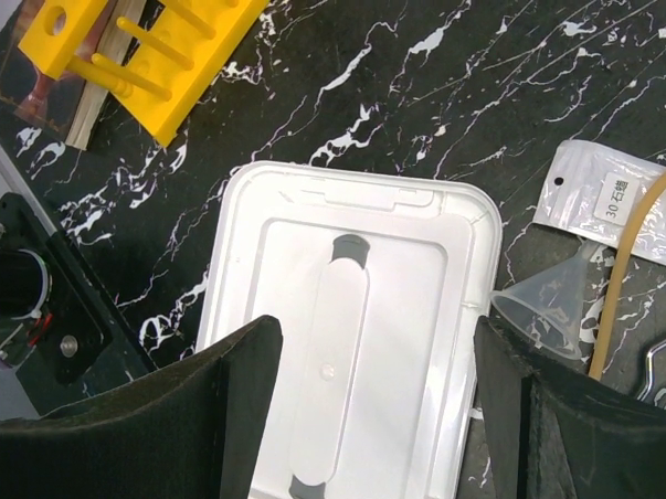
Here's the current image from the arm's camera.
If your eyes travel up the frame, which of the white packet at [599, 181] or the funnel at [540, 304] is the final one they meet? The white packet.
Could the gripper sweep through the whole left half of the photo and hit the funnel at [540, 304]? No.
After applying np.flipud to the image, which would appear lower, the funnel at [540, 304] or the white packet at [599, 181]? The white packet.
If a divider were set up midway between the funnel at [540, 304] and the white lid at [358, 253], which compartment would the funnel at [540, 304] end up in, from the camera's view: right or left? Right.
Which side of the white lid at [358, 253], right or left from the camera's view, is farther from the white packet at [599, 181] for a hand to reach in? Left.
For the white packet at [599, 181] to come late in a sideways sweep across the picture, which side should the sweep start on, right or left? Left.
